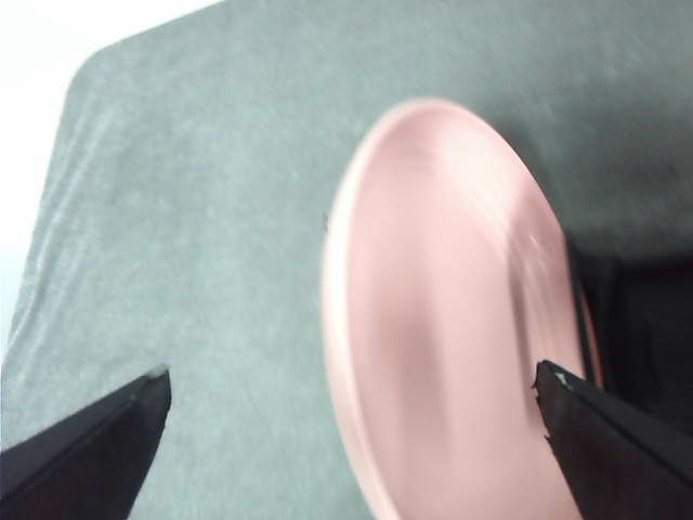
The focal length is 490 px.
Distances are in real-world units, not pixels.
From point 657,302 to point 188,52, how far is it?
0.508m

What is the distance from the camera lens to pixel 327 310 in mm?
155

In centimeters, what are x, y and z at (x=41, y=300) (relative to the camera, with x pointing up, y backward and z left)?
(-4.1, -50.9, 32.2)

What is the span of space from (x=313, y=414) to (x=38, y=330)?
32.6 centimetres

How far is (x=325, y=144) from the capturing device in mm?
423

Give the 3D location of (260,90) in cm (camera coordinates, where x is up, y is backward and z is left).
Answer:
(16.5, -47.7, 9.1)

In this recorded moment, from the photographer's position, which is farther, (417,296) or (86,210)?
(86,210)

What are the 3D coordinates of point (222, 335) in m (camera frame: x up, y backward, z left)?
(-0.061, -0.400, 0.108)

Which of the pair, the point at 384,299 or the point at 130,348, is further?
the point at 130,348

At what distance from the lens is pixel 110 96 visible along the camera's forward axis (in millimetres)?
578

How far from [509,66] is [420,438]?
296 mm

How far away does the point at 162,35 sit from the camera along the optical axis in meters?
0.575

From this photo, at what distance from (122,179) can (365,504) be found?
0.404m

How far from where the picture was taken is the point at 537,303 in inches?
10.55

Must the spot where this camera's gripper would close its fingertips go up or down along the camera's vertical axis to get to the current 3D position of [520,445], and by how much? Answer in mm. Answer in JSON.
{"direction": "down", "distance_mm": 59}

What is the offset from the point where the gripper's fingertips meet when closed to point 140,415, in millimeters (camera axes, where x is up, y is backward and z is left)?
(-4, 15, 48)

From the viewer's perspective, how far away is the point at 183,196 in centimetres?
47.3

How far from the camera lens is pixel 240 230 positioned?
1.411ft

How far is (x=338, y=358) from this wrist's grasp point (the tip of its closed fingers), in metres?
0.028

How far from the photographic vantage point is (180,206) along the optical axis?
1.542 ft

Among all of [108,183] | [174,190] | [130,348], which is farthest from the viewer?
[108,183]

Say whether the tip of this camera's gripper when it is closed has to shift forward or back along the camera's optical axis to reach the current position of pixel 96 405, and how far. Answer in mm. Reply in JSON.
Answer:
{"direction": "back", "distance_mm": 21}

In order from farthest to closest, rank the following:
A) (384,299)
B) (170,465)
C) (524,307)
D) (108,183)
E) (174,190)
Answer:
(108,183) → (174,190) → (170,465) → (524,307) → (384,299)

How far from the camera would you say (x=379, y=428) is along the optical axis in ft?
0.575

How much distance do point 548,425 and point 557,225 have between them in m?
0.189

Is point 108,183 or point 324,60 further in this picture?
point 108,183

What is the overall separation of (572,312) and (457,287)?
7.5cm
